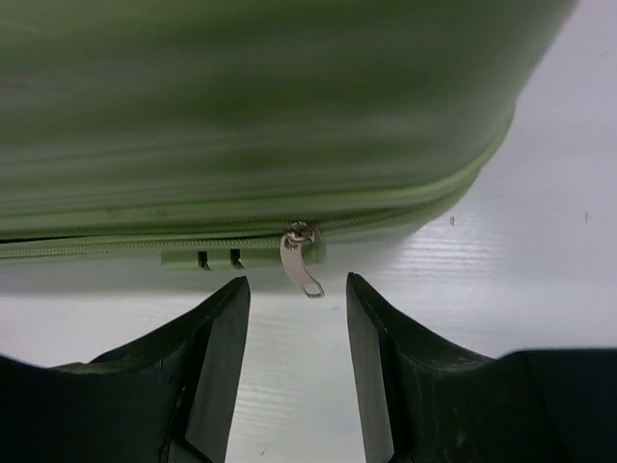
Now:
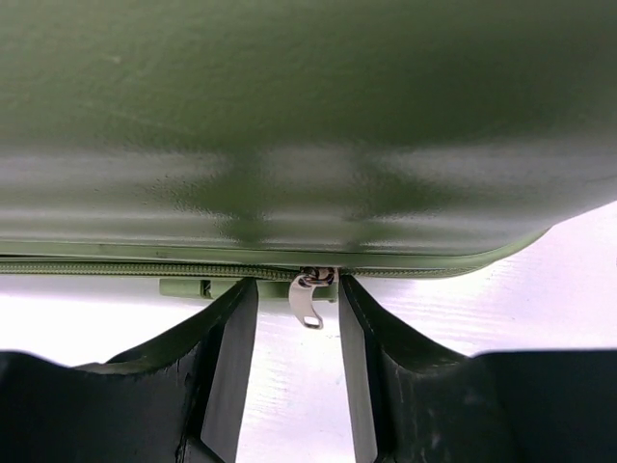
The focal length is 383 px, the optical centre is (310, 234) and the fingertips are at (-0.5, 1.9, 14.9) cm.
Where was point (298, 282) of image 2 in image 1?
[285, 243]
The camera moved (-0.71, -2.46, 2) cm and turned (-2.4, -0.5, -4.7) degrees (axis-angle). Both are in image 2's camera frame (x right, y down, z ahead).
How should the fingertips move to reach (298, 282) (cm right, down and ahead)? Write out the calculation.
In image 1: (285, 243)
Lens distortion: small
With the camera's turn undone = (285, 243) rotated by (2.4, 0.5, 4.7) degrees = (288, 225)
Disparity in y = 225 - 282 = -57 px
Pixels from centre = 225 - 234 = -9 px
Depth = (focal length * move down - pixels from centre * move ahead) / disparity = (383 * (-2.46) - (-9) * 2) / (-57) = (-942.18 - (-18)) / (-57) = -924.18 / (-57) = 16.2 cm
Right of the camera = (x - centre x) * depth / focal length = (298 - 310) * 16.2 / 383 = -0.5 cm
Down from the camera = (y - centre y) * depth / focal length = (282 - 234) * 16.2 / 383 = 2.0 cm
Offset = (right, down, depth) - fingertips = (-0.5, 2.0, 16.2) - (-0.5, 1.9, 14.9) = (0.0, 0.1, 1.3) cm
Would the fingertips close on that exact spot? maybe
